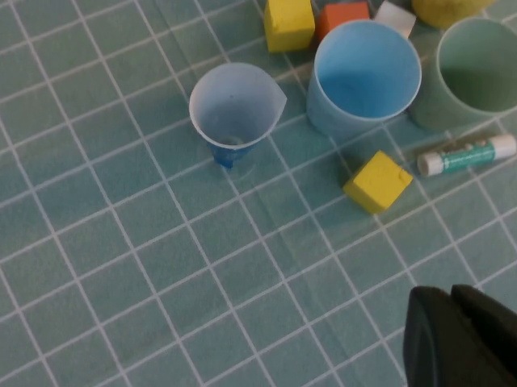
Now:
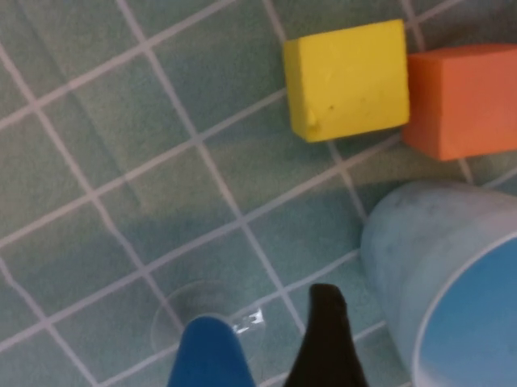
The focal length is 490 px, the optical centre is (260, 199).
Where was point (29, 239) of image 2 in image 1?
[142, 96]
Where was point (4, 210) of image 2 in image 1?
[133, 81]
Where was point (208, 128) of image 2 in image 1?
[230, 50]
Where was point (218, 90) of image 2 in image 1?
[235, 34]
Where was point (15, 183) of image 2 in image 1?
[140, 69]
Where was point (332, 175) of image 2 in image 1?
[289, 75]
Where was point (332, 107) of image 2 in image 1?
[282, 19]
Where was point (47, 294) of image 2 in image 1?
[146, 124]
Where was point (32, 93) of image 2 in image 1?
[153, 32]
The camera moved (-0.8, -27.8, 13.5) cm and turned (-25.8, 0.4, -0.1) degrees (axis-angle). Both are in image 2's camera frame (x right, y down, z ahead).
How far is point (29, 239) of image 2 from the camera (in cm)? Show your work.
In image 1: (142, 96)
Lens distortion: small
With the camera's turn undone = (142, 96) rotated by (25.8, -0.4, 0.1) degrees = (110, -180)
Parallax in y = -180 − 239 = -419 px
Pixels from centre = -180 − 199 = -379 px
Depth = (focal length × move down − pixels from centre × move ahead) / parallax = (490 × (-27.8) − (-379) × 13.5) / (-419) = (-13622 − (-5116.5)) / (-419) = -8505.5 / (-419) = 20.3 cm
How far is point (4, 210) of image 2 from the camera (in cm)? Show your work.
In image 1: (133, 81)
Lens distortion: small
With the camera's turn undone = (133, 81) rotated by (25.8, -0.4, 0.1) degrees = (97, -204)
Parallax in y = -204 − 210 = -414 px
Pixels from centre = -204 − 199 = -403 px
Depth = (focal length × move down − pixels from centre × move ahead) / parallax = (490 × (-27.8) − (-403) × 13.5) / (-414) = (-13622 − (-5440.5)) / (-414) = -8181.5 / (-414) = 19.8 cm
